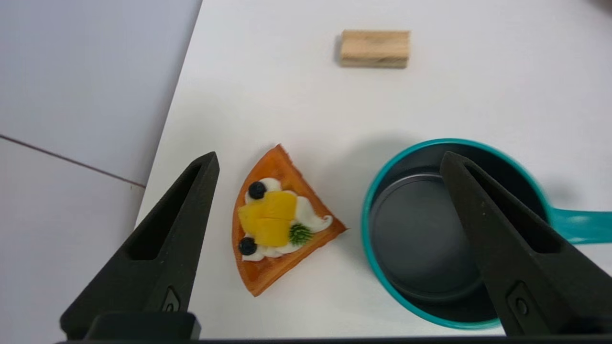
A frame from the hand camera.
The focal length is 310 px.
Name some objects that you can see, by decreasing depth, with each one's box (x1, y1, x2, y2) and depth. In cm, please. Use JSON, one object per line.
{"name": "wooden block", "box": [340, 30, 410, 68], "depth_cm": 27.1}
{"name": "teal pot", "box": [361, 139, 612, 329], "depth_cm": 24.0}
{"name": "waffle slice with fruit", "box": [232, 145, 347, 296], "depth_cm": 20.8}

